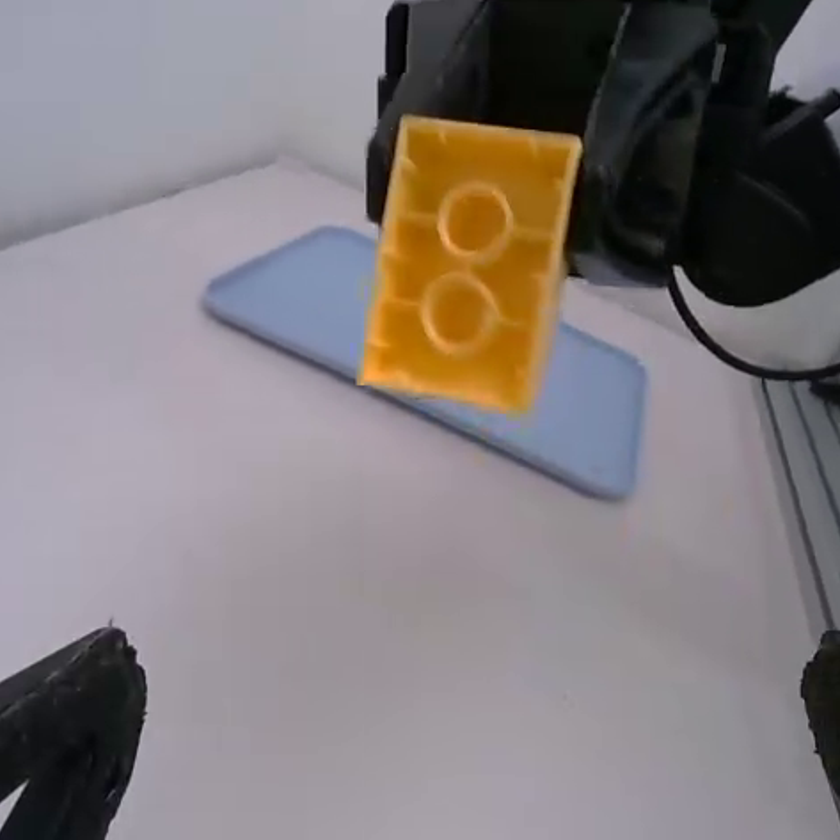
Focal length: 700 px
Along the tool's pointing axis, how far past the tip is the yellow block located at (462, 316)? Reply in plain English.

41 millimeters or so.

Could you tell me the side and height adjustment to line the gripper up with the yellow block located at (462, 316)? Reply in plain English.

Translate 1 millimeter left and 37 millimeters up.

